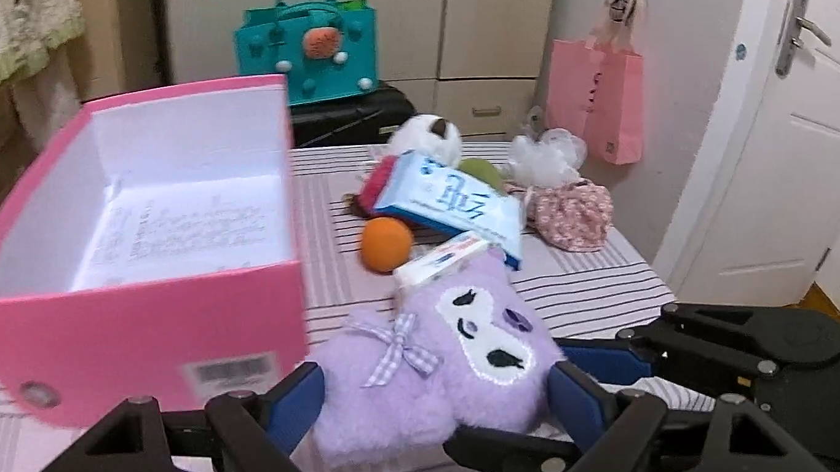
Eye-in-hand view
> If the only one of the purple plush toy near (447, 370) and the floral pouch near (570, 213) left unmoved is the one nearest the lens, is the purple plush toy near (447, 370) left unmoved?
1) yes
2) no
1
> If y increases upward from the bottom of the image, is the y of the white plush near (428, 136) minus the y of the floral pouch near (570, 213) negative or positive?
1) negative
2) positive
2
> If the photo is rotated 90 degrees clockwise, which ends up farther left: the orange ball near (387, 245) or the purple plush toy near (447, 370)?
1) the orange ball
2) the purple plush toy
2
> If y counts upward from the bottom of the image, does min(y of the purple plush toy near (447, 370), y of the floral pouch near (570, 213)) equal the y of the purple plush toy near (447, 370)?
1) no
2) yes
2
> From the viewpoint of someone standing in front of the camera but facing toward the lens, on which side, right or left, does the floral pouch near (570, 213) sit relative to the white plush near (428, 136)?
1) right
2) left
2
